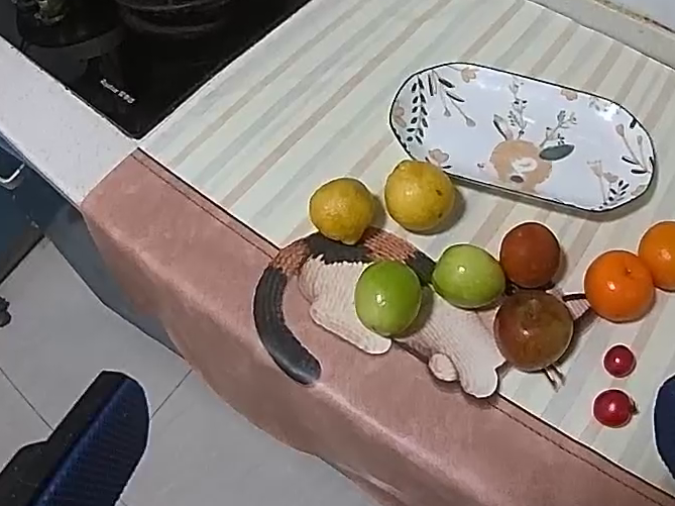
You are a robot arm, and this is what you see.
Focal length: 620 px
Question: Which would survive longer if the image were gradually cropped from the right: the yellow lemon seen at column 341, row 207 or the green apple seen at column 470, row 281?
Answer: the yellow lemon

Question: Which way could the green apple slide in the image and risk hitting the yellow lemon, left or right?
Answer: left

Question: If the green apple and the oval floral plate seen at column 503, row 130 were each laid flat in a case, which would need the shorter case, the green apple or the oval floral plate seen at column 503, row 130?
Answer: the green apple

